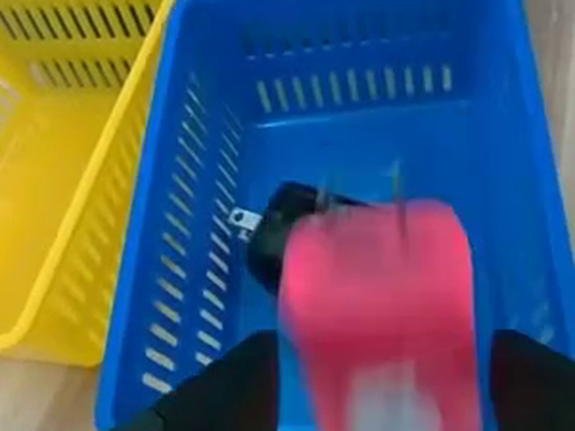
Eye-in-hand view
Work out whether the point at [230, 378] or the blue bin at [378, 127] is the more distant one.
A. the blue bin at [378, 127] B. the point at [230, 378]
A.
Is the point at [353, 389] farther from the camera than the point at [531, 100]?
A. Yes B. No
B.
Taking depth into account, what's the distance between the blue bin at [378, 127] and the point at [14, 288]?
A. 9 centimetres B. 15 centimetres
B.
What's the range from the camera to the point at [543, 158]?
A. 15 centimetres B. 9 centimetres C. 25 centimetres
A.
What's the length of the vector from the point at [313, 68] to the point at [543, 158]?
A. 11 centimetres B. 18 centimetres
A.
